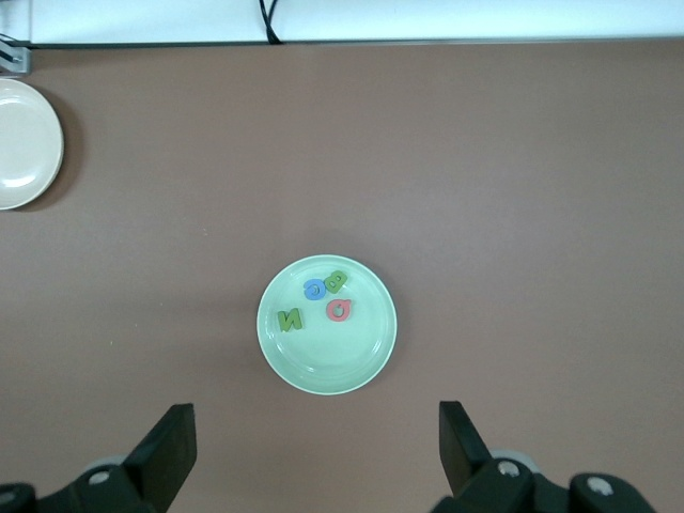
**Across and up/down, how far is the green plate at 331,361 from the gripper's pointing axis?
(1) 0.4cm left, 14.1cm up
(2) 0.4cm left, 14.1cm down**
(2) 0.4cm left, 14.1cm down

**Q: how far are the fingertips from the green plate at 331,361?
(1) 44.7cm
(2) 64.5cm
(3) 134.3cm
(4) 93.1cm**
(1) 44.7cm

